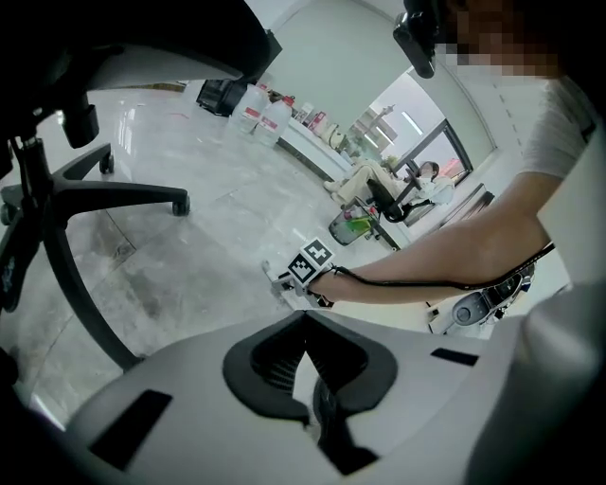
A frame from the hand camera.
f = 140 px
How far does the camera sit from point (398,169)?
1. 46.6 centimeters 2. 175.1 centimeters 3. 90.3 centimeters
2.
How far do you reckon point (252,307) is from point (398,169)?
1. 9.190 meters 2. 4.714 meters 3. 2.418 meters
3.
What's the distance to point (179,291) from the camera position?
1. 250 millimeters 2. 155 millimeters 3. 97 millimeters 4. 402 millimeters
1.
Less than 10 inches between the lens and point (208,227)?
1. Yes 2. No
2.
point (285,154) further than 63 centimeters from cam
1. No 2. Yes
2.
